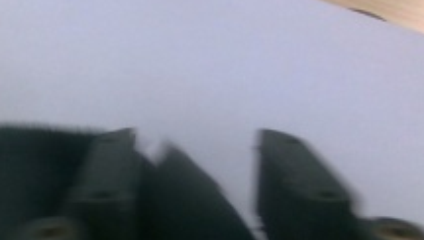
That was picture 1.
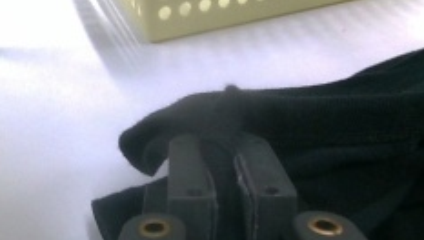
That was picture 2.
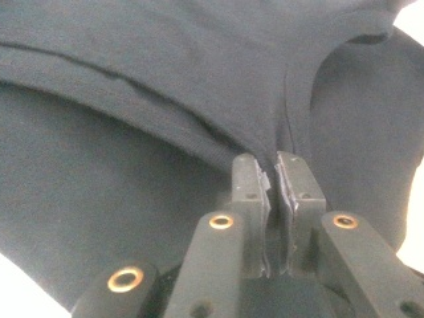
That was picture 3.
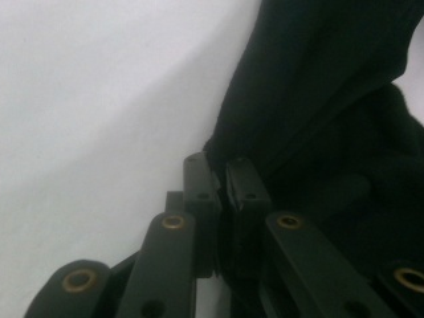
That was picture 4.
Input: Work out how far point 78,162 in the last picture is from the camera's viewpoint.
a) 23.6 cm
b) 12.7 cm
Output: b)
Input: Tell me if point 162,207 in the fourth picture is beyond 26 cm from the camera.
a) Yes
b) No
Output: b)
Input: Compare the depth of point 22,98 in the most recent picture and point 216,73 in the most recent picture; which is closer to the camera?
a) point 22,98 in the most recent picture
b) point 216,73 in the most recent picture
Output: a)
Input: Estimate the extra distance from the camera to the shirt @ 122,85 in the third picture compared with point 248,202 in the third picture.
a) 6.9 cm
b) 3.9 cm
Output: a)
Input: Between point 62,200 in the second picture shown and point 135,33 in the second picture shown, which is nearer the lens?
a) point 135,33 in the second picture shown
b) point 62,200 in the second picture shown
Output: b)
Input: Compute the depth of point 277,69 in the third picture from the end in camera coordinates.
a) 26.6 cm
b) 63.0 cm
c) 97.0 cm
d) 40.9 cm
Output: a)
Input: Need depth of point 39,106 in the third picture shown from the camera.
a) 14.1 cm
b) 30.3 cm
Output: a)
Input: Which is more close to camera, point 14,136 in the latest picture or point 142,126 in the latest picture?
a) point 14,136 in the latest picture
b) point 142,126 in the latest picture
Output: a)
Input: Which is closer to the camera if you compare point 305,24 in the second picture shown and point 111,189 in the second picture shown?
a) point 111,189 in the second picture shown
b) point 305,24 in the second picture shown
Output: a)
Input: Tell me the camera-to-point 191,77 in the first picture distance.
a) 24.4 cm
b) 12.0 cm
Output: a)
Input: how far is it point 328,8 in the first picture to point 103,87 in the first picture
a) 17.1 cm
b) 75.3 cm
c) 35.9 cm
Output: a)
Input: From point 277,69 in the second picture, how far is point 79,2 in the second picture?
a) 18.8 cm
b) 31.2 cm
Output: a)
